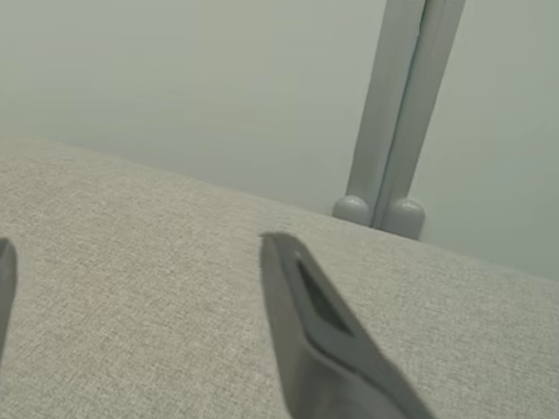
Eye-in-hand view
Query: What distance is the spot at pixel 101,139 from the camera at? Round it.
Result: 31 inches.
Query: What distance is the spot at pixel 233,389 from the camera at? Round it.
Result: 11 inches.
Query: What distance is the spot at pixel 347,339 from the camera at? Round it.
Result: 3 inches.
